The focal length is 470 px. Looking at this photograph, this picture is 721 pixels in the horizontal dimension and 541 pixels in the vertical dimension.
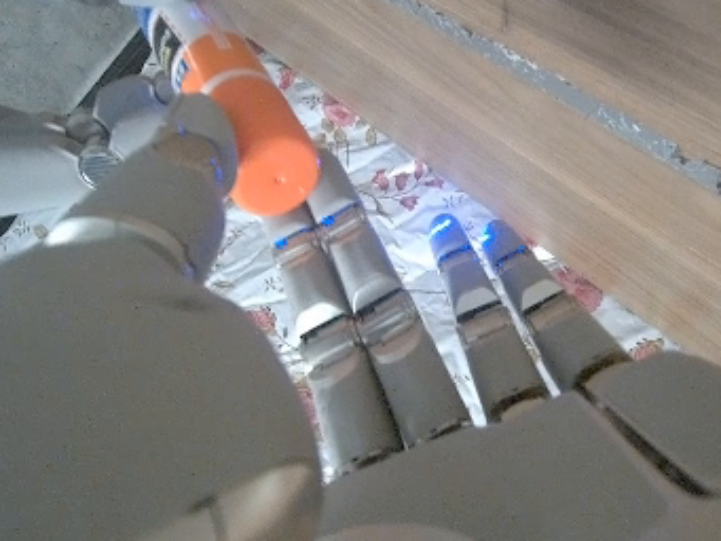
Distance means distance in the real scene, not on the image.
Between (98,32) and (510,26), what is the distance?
753 mm

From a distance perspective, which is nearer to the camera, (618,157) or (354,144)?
(618,157)

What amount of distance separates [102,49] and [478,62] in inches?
28.17

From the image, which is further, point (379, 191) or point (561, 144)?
point (379, 191)

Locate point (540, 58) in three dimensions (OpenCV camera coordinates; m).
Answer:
(0.098, -0.105, 0.253)

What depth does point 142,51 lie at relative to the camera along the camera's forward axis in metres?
0.84

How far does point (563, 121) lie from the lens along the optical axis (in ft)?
0.92

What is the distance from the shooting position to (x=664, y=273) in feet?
1.08

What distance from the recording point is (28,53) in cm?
78.8

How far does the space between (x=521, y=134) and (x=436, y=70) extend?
0.08m

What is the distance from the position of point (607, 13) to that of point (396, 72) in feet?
0.80

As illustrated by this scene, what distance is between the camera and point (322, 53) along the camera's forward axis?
0.54m

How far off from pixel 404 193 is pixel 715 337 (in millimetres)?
358

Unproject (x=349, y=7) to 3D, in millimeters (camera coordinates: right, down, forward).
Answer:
(-4, -186, 389)

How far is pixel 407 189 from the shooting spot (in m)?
0.58

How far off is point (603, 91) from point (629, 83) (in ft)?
0.06

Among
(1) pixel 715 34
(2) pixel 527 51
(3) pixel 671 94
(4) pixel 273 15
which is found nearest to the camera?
(1) pixel 715 34

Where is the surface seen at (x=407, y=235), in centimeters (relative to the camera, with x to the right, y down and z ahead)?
(5.9, -3.7, 56.4)

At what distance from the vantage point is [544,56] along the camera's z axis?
0.25 metres

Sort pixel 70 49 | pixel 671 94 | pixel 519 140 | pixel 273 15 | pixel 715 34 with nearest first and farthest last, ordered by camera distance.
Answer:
pixel 715 34 → pixel 671 94 → pixel 519 140 → pixel 273 15 → pixel 70 49

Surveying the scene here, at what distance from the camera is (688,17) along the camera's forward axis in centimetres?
16.7

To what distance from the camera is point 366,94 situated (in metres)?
0.53

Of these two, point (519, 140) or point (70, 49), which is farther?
point (70, 49)
